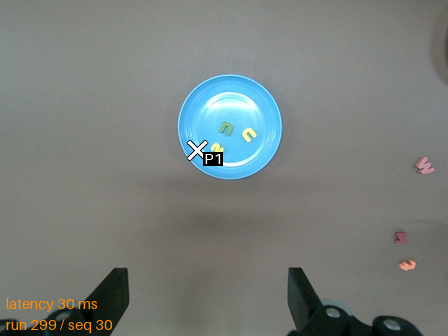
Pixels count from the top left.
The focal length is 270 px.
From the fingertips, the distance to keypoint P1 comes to 388 millimeters.
